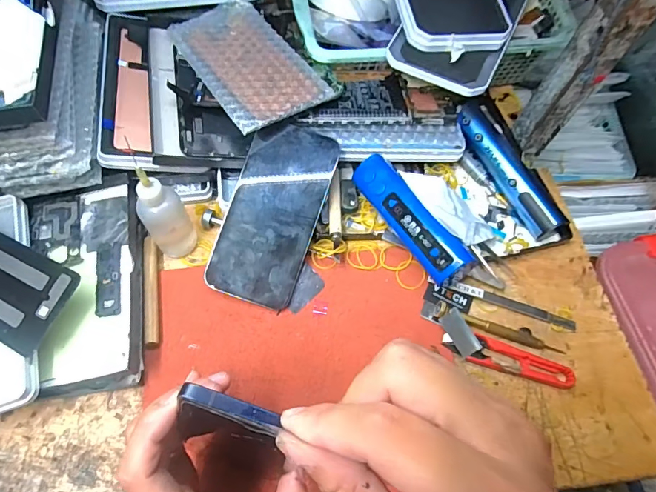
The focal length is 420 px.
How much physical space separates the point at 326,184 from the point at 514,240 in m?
0.185

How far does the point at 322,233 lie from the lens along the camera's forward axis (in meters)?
0.394

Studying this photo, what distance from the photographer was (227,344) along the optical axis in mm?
349

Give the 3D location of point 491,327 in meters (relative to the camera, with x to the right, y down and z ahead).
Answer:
(0.135, 0.070, 0.369)

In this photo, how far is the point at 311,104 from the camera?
37.3 centimetres

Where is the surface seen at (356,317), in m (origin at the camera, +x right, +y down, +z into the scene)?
(0.023, 0.063, 0.370)

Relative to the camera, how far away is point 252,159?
374mm

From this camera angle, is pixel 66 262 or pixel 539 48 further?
pixel 539 48

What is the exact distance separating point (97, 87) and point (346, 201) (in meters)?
0.248

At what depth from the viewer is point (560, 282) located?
404 mm

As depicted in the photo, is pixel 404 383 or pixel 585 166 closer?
pixel 404 383

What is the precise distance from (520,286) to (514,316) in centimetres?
3.1

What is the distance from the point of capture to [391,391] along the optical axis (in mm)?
158

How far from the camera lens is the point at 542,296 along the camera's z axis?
0.397 metres

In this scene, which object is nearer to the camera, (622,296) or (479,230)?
(479,230)

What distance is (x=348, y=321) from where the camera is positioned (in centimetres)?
36.8

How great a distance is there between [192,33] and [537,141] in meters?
0.353

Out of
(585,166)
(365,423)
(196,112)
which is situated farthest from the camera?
(585,166)

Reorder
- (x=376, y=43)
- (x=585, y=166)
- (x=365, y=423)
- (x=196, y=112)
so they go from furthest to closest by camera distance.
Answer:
1. (x=585, y=166)
2. (x=376, y=43)
3. (x=196, y=112)
4. (x=365, y=423)

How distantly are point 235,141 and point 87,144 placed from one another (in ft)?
0.407

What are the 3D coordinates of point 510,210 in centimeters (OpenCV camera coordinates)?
(17.2, -3.3, 42.7)

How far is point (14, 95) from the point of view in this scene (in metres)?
0.277

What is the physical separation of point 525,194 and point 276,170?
0.227m
